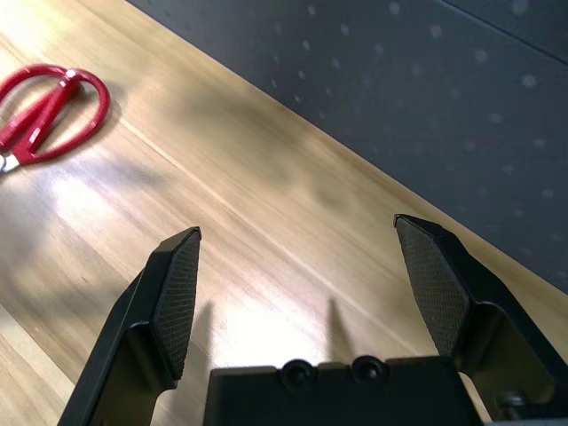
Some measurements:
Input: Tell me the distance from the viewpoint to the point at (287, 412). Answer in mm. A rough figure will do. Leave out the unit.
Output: 58
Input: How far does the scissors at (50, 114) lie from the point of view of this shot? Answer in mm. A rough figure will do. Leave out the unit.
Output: 254
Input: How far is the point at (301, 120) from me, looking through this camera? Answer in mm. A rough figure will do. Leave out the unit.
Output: 274
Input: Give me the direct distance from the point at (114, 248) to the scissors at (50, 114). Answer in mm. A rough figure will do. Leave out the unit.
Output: 116
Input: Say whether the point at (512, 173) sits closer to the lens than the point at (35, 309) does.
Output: yes
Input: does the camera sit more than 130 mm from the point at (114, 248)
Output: yes
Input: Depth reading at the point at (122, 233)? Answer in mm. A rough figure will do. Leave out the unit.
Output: 232
